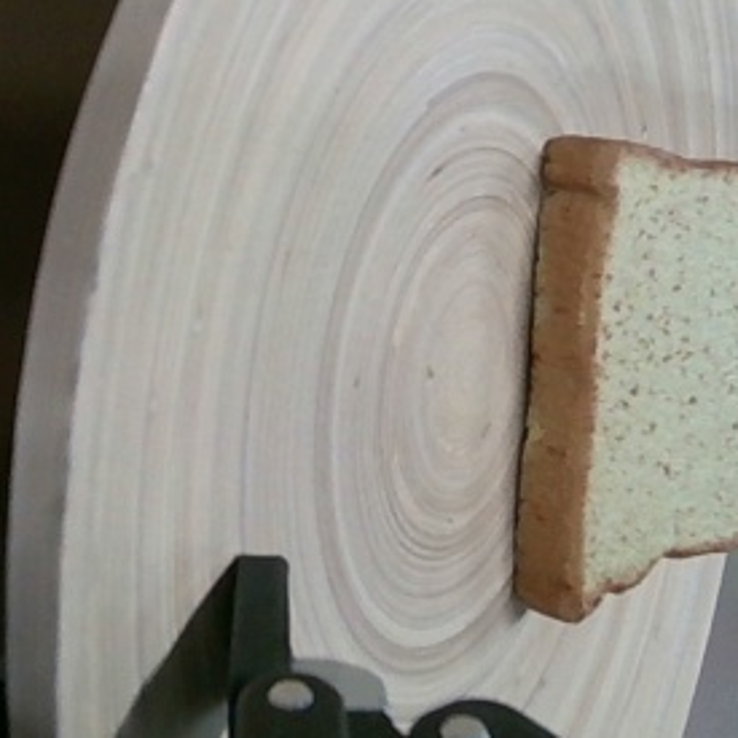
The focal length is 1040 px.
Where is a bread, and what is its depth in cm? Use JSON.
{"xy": [693, 280], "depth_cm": 26.5}
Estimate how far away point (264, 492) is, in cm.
16.4
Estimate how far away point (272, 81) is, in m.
0.150
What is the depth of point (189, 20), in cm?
11.3
